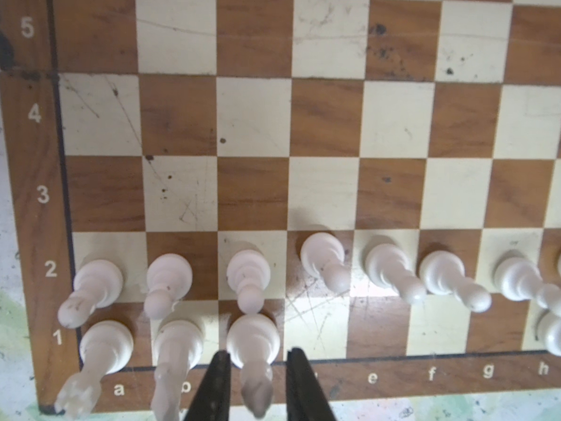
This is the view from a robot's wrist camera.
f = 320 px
If you read the photo like a line of English text, does the white chessman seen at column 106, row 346 come before or after the middle? -> before
Of the right or left border of the picture, which does the white chessman sit away from? -> right
The board seen at column 408, row 82 sits toward which compass direction, west or east, if this photo was taken with the camera level and looking south? -> west
